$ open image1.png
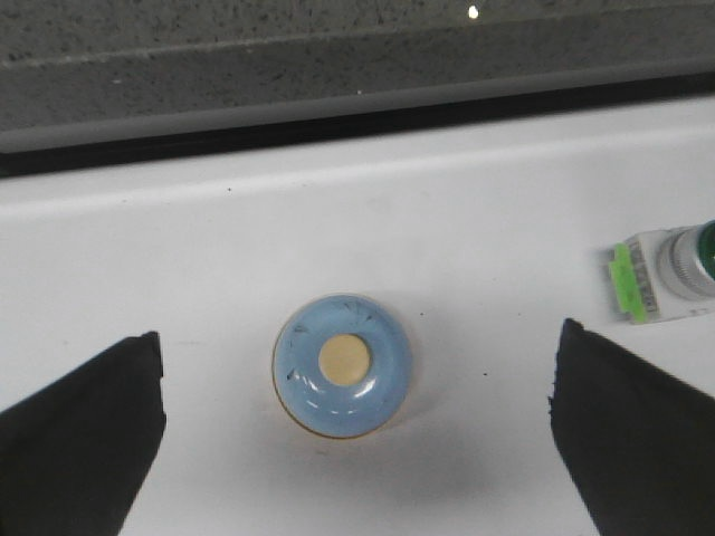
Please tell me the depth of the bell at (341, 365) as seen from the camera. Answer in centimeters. Roughly 22 cm.
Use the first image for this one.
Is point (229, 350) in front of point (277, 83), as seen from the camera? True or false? False.
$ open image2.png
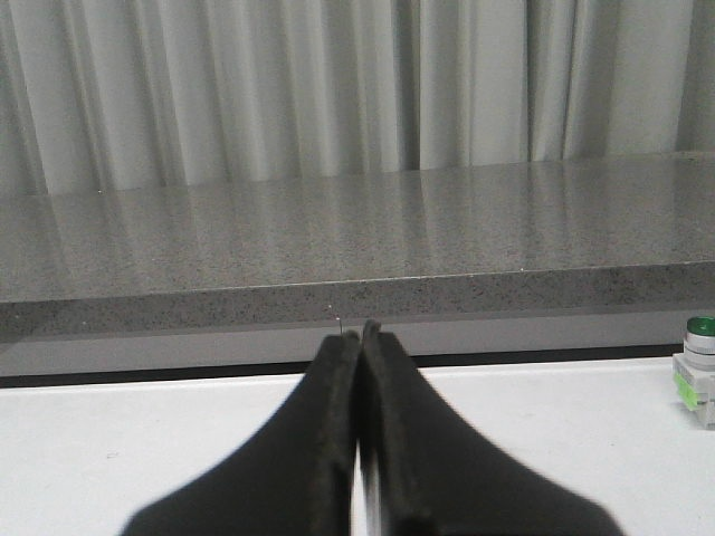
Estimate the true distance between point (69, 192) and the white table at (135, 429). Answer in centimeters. Roughly 85 cm.
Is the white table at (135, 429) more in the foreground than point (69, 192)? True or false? True.
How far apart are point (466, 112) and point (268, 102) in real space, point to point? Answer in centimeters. Roughly 42 cm.
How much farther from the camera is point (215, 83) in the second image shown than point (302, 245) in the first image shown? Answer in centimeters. 88 cm.
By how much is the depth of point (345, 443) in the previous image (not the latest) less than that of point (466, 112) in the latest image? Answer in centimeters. 90 cm.
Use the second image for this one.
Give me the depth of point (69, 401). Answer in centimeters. Roughly 54 cm.
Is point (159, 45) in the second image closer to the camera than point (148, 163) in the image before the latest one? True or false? False.
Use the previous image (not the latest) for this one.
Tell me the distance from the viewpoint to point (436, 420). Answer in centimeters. Roughly 25 cm.
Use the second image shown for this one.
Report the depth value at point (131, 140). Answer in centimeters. Roughly 116 cm.
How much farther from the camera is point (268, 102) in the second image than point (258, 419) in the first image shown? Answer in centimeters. 91 cm.
